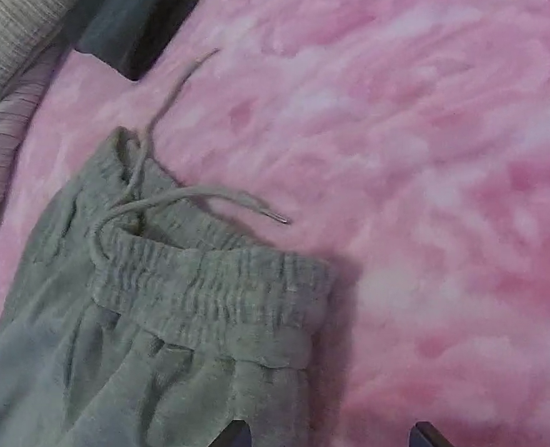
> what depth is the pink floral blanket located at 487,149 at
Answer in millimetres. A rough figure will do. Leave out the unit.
178
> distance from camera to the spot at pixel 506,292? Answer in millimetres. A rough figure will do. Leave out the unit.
155
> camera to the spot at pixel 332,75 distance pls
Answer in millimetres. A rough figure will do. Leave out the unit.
251
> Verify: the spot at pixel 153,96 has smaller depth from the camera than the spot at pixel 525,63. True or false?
False
